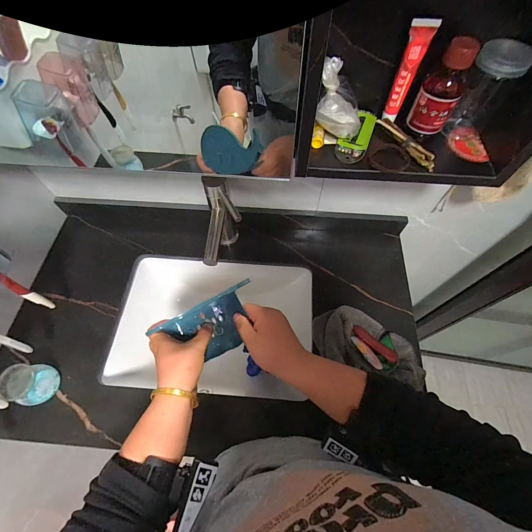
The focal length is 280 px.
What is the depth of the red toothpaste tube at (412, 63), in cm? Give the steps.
Edges: (430, 18), (382, 119)
Real span ≈ 13.3 cm
Span in pixels = √((430 - 382)² + (119 - 18)²) = 112 px
Distance from the camera = focal length · real span / span in pixels = 280 · 13.3 / 112 = 33.2 cm
